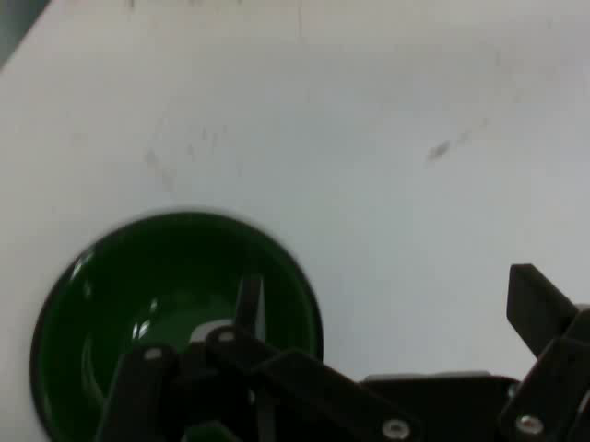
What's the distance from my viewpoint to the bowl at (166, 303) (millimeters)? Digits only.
346
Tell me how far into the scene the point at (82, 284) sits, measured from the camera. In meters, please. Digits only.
0.339
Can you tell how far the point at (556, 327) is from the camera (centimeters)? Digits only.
14.6
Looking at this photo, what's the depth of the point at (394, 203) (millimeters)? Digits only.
392
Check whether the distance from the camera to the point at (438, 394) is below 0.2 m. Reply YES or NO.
YES
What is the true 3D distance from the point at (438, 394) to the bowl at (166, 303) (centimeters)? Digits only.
26.0
